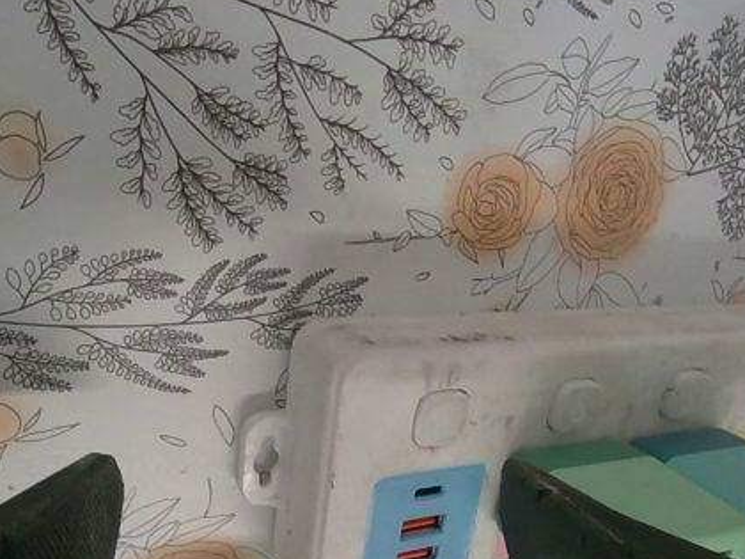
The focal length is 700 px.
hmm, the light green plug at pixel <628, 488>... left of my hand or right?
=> Right, as far as I can tell.
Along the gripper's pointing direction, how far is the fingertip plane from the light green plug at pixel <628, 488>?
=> I'd say 0.010 metres.
